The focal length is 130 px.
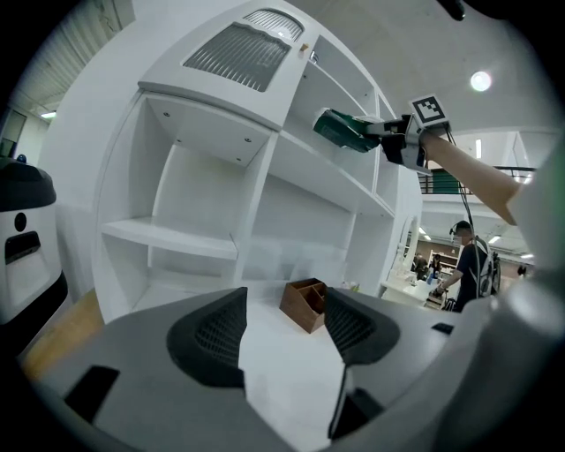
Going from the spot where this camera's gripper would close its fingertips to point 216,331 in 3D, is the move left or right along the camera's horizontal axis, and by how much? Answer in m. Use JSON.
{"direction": "left", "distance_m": 0.045}

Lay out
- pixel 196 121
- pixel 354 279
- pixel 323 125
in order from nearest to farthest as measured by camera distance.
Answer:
pixel 196 121, pixel 323 125, pixel 354 279

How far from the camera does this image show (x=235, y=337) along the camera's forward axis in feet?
0.24

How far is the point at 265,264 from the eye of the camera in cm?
56.2

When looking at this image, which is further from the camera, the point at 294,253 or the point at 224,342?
the point at 294,253

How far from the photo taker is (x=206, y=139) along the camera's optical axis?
0.27 m

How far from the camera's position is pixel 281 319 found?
1.358 feet

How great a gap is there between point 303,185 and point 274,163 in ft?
0.61

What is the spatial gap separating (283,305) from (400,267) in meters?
1.55

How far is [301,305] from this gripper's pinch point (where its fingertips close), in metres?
0.37

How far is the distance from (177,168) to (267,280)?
1.777ft

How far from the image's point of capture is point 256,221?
20.51 inches

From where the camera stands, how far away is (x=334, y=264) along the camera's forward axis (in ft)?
2.41

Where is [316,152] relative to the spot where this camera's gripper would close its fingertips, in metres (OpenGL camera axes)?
(0.067, 0.225, -0.175)

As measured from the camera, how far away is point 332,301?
0.08 meters

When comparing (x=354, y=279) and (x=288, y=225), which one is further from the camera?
(x=354, y=279)

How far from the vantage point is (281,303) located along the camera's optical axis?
0.47 m

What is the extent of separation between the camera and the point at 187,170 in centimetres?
37.9

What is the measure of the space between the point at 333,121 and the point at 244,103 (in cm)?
20.0

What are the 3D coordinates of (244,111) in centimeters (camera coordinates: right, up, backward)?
(-7.2, 20.3, -18.9)

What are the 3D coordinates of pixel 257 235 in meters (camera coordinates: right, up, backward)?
(-0.109, -0.039, -0.530)

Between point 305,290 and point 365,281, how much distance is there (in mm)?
407

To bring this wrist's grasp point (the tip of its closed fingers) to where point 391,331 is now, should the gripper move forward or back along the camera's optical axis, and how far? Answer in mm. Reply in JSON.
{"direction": "back", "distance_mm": 74}

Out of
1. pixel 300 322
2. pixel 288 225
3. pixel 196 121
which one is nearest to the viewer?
pixel 196 121

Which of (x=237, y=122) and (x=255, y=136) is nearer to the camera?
(x=237, y=122)

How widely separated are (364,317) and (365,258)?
766 millimetres

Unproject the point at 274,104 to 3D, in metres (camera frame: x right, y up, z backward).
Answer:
(-0.019, 0.239, -0.209)
